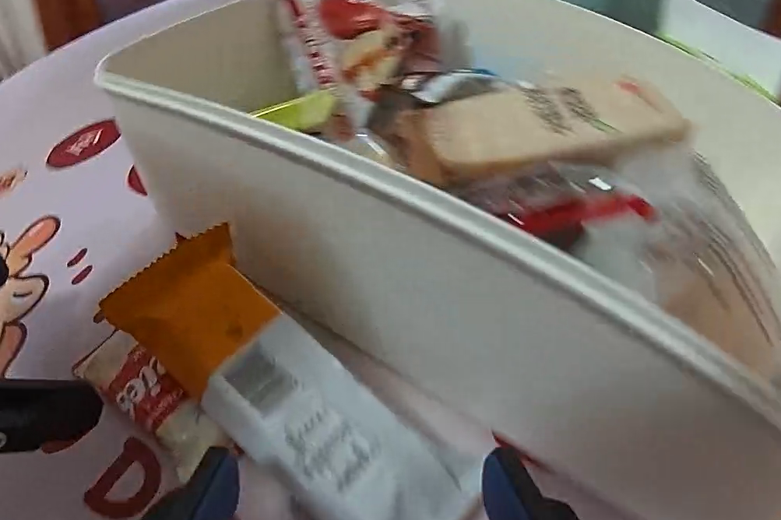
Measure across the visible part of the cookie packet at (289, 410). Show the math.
Physical size ≈ 3.8 cm
Opposite edges: (247, 453), (338, 361)
Apparent size = √((338 - 247)² + (453 - 361)²) = 129 px
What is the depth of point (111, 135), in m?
0.279
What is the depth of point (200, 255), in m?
0.146
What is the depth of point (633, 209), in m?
0.116
